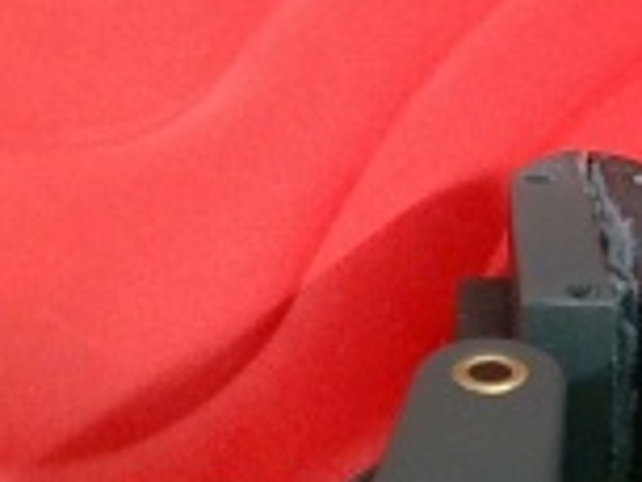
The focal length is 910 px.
What is the distance between the camera and the surface at (539, 165)? [cm] Number only.

11.0

Depth of the surface at (535, 442) from the viewer? [cm] Number only.

6.3

What distance separates the surface at (467, 60) from the camera? [cm] Number only.

12.1

Camera distance of the surface at (60, 102)? [cm] Number only.

10.7

Please report the distance between the lens and the surface at (421, 228). [cm] Number only.

11.8

the surface at (178, 132) or the surface at (400, 467) nearer to camera

surface at (400, 467)

